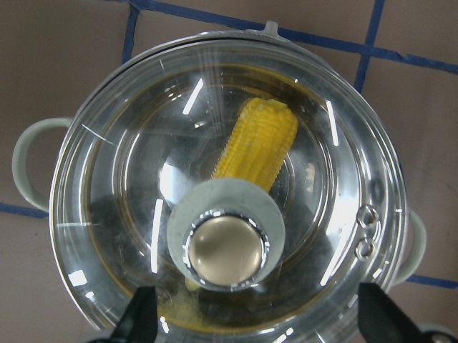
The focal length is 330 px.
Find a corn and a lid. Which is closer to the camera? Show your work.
Corn: pixel (262, 135), depth ≈ 26.0 cm
Lid: pixel (147, 138), depth ≈ 30.7 cm
Comparison: 26.0 < 30.7
Closer to the camera: corn
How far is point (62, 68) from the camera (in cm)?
33.9
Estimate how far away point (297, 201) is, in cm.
33.0
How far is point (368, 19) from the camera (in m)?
0.338
